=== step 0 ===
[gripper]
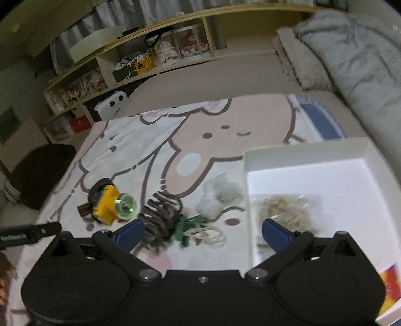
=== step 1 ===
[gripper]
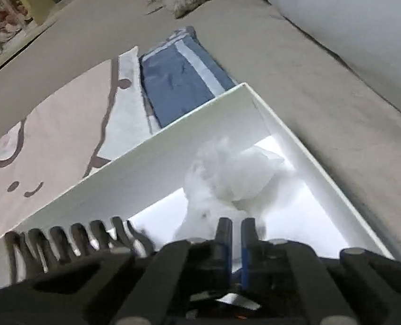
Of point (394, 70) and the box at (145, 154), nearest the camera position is point (394, 70).
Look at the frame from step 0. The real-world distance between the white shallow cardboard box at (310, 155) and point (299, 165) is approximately twenty-nine millimetres.
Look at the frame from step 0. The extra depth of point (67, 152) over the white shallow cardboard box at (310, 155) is six hundred fifty-seven millimetres.
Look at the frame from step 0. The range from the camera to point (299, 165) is three hundred nineteen millimetres.
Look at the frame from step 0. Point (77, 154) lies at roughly five hundred thirty-four millimetres from the camera.
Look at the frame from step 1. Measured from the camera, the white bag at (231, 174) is two hundred ten millimetres away.
